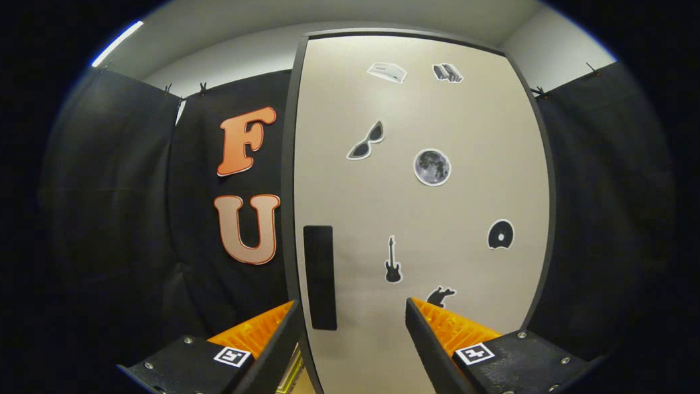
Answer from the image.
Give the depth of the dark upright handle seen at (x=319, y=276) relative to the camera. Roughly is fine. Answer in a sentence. Seen from the camera, the dark upright handle seen at (x=319, y=276) lies at a depth of 0.24 meters.
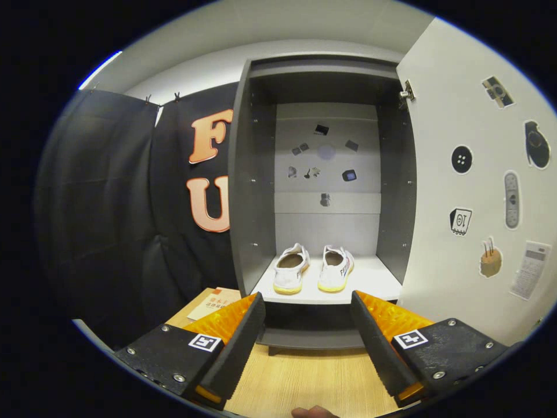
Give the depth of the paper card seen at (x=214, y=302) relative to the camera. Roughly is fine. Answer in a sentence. Seen from the camera, the paper card seen at (x=214, y=302) lies at a depth of 0.58 meters.
